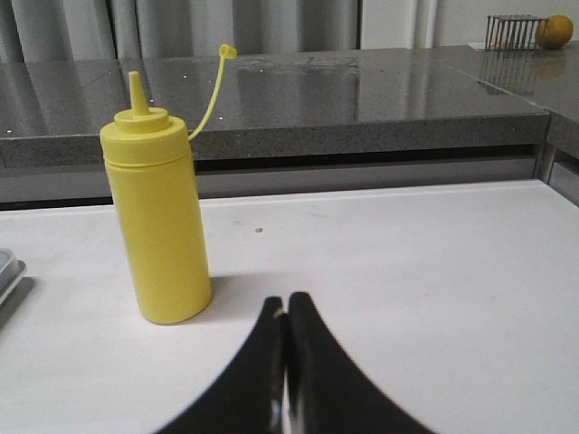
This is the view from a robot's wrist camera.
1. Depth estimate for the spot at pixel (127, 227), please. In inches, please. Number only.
13.3
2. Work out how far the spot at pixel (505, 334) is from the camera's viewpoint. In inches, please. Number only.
14.2
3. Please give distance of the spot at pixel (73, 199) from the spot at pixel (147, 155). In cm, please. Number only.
34.2
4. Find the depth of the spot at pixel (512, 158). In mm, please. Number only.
599
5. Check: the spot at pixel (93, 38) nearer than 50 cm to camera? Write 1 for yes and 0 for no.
0
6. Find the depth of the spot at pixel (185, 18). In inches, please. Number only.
43.7
